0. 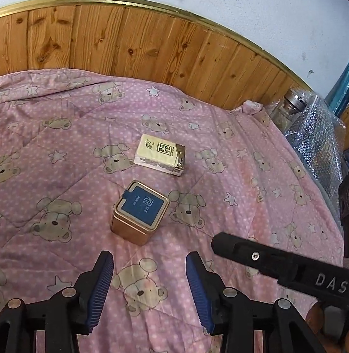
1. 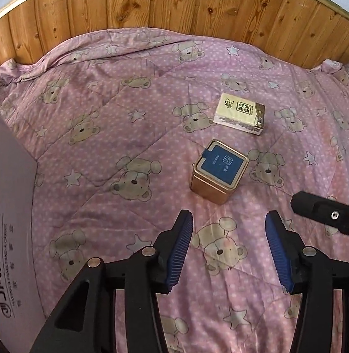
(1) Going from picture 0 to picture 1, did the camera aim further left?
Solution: yes
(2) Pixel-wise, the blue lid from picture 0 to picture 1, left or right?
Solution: right
